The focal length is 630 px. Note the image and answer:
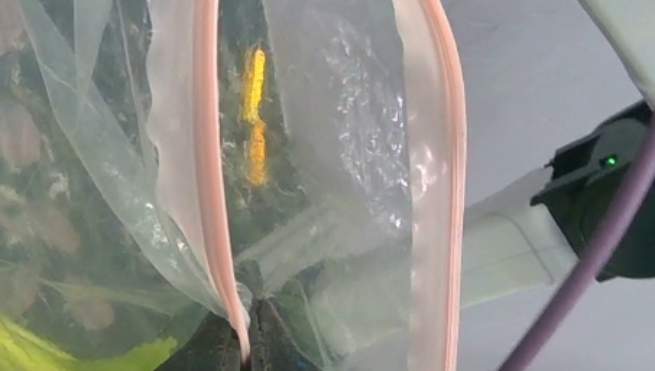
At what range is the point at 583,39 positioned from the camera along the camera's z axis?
642 millimetres

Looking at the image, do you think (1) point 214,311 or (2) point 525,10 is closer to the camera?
(1) point 214,311

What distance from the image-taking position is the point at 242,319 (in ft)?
0.374

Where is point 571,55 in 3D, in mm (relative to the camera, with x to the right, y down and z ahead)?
(235, -125, 649)

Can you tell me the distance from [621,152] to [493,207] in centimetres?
7.5

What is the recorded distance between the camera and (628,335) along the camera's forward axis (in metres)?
0.706

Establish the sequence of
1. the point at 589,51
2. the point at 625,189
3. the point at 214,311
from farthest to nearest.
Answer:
the point at 589,51 > the point at 625,189 > the point at 214,311

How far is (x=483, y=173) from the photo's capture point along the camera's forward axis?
71.5cm

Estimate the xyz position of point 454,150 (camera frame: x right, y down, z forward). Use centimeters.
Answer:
(3.3, -0.9, 17.1)

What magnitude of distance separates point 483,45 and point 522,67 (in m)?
0.045

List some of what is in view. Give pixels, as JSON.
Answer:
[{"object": "purple cable", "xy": [651, 158]}]

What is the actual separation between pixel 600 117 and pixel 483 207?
31.5cm

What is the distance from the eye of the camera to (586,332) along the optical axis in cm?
72.3

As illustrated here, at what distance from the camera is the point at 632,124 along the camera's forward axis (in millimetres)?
373

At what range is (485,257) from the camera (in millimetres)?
394

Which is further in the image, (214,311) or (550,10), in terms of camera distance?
(550,10)

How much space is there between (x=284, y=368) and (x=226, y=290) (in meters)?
0.024

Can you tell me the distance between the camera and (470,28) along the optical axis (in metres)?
0.677
